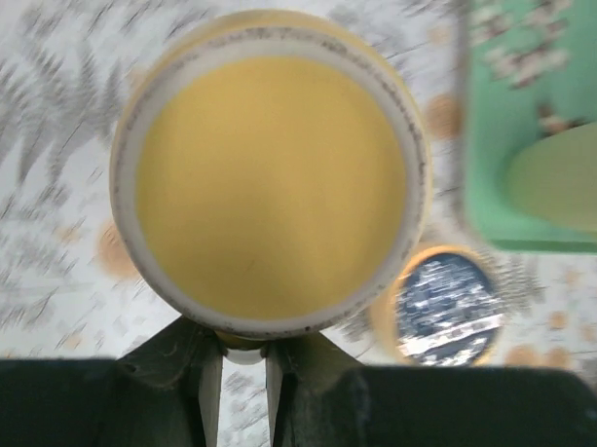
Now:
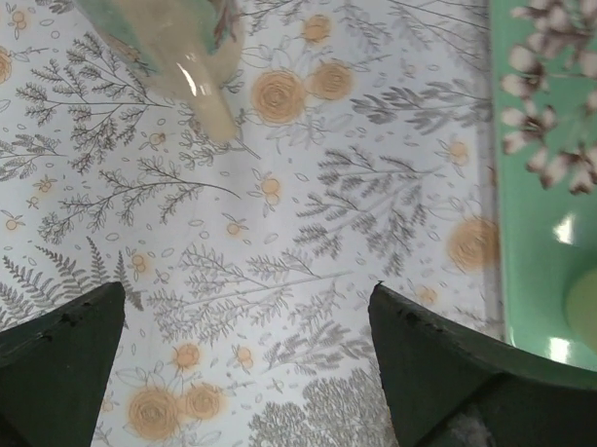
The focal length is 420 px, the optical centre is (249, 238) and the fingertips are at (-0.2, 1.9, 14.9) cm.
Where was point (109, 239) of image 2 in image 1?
[109, 41]
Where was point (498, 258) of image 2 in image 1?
[458, 133]
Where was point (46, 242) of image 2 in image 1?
[30, 31]
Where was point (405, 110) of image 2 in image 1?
out of view
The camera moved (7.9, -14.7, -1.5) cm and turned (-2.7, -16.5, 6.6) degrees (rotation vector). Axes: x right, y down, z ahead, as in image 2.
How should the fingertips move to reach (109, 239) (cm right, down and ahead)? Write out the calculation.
Match in image 1: (109, 41)
Lens distortion: small
With the camera's turn undone = (109, 41) rotated by (2.7, 16.5, -6.6) degrees = (211, 39)
Parallax in y = 39 − 239 = -200 px
Pixels from centre = 39 − 238 = -199 px
Depth = (focal length × move down − pixels from centre × move ahead) / parallax = (420 × (-14.7) − (-199) × (-1.5)) / (-200) = (-6174 − 298.5) / (-200) = -6472.5 / (-200) = 32.4 cm
Right of the camera = (x − centre x) × depth / focal length = (109 − 249) × 32.4 / 420 = -10.8 cm
Down from the camera = (y − centre y) × depth / focal length = (239 − 238) × 32.4 / 420 = 0.1 cm
From the fingertips = (right, down, depth) − fingertips = (-10.8, 0.1, 32.4) − (-0.2, 1.9, 14.9) = (-10.6, -1.8, 17.5) cm
Would closing now pinch that exact spot? no
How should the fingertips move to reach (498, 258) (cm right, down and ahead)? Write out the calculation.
Match in image 1: (458, 133)
Lens distortion: small
With the camera's turn undone = (458, 133) rotated by (2.7, 16.5, -6.6) degrees = (626, 49)
Parallax in y = 49 − 258 = -209 px
Pixels from centre = 49 − 238 = -189 px
Depth = (focal length × move down − pixels from centre × move ahead) / parallax = (420 × (-14.7) − (-189) × (-1.5)) / (-209) = (-6174 − 283.5) / (-209) = -6457.5 / (-209) = 30.9 cm
Right of the camera ≈ 18.5 cm
Down from the camera ≈ 1.5 cm
From the fingertips = (right, down, depth) − fingertips = (18.5, 1.5, 30.9) − (-0.2, 1.9, 14.9) = (18.7, -0.4, 16.0) cm
Would closing now pinch that exact spot? no
